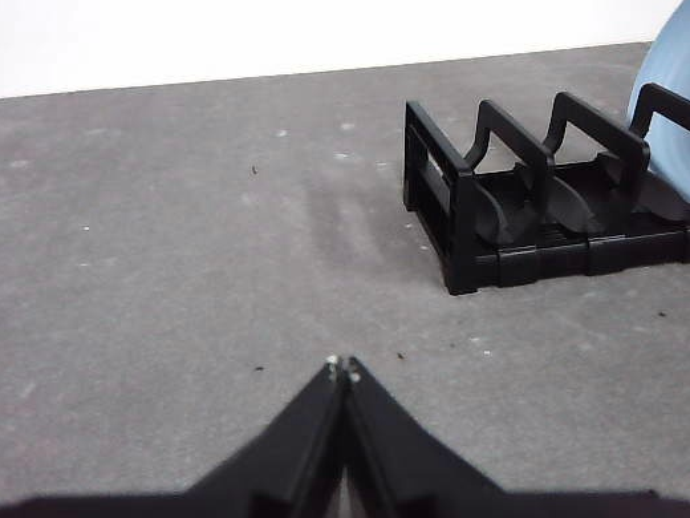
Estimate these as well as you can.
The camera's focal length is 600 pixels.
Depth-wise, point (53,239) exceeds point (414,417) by 152 mm.
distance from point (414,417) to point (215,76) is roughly 595 mm
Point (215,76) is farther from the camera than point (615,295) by 405 mm.
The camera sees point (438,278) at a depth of 370 mm.
